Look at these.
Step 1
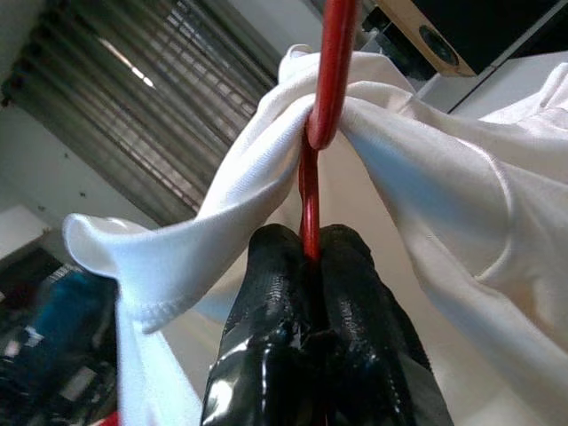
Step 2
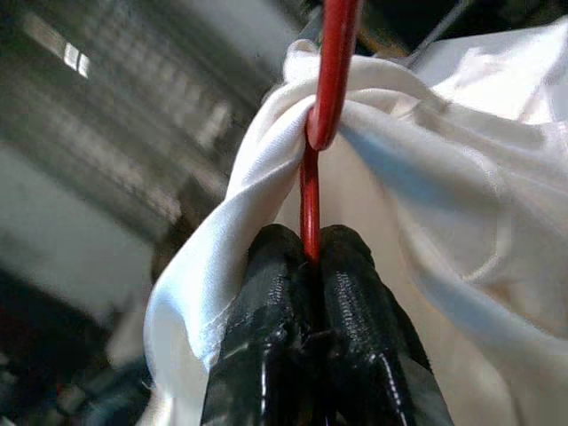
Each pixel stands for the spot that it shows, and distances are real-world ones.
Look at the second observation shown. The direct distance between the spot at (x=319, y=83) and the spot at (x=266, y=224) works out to 4 cm.
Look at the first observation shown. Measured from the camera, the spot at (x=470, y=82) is 69 cm away.
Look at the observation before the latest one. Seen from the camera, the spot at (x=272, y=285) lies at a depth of 7 cm.
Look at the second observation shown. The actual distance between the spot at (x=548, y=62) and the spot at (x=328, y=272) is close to 44 cm.
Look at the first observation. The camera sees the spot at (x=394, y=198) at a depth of 10 cm.
